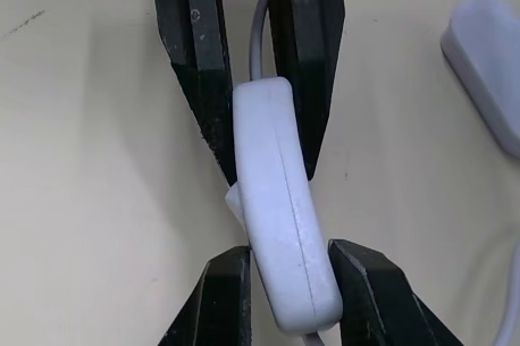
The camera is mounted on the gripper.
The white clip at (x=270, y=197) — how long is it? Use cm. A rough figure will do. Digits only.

6

